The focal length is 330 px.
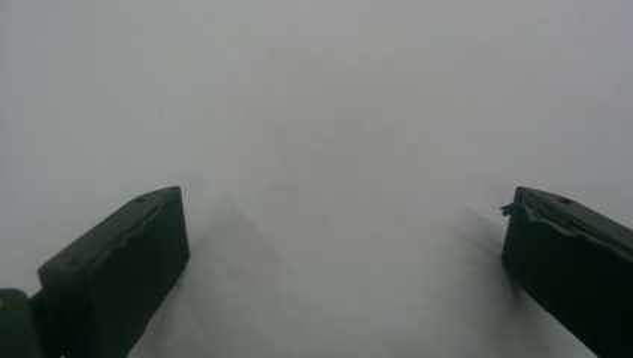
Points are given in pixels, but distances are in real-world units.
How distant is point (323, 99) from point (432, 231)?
0.061 m

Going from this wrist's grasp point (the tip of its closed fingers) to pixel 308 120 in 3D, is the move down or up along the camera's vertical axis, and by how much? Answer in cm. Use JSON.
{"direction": "up", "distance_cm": 2.8}

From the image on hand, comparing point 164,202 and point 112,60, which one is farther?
point 112,60

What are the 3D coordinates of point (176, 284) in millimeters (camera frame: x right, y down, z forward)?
(-38, 29, 89)

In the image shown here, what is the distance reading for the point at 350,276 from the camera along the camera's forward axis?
0.095 meters

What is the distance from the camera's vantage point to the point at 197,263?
9.2 centimetres

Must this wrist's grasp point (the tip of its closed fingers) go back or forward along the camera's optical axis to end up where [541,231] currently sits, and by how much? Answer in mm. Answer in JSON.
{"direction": "back", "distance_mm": 40}

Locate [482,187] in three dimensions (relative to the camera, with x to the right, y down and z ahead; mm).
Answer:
(56, 3, 109)

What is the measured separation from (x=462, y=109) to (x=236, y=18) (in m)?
0.102

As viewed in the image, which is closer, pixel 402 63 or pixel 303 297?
pixel 303 297

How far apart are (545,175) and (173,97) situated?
0.136 metres

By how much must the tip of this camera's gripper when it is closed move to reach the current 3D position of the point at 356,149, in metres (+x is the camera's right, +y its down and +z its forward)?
(0.005, -0.017, 0.001)

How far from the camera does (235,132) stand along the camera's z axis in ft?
0.379

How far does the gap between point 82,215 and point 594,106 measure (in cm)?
18.5

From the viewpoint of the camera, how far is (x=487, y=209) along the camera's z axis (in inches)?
4.14

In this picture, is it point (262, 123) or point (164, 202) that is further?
point (262, 123)

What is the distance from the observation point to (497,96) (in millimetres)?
123

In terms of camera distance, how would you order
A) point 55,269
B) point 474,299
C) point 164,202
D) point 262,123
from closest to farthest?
1. point 55,269
2. point 164,202
3. point 474,299
4. point 262,123

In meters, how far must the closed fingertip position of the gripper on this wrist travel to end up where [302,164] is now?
0.018

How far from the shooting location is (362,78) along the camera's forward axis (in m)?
0.127

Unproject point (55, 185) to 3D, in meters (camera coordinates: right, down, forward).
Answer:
(-0.087, 0.002, 0.107)

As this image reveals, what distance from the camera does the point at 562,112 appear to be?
12.0 cm

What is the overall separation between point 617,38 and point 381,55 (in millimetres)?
101

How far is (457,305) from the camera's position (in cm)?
9.4

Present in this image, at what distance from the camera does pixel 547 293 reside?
0.072 m

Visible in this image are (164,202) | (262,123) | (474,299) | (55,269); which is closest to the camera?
(55,269)

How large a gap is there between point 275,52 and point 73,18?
0.093 meters
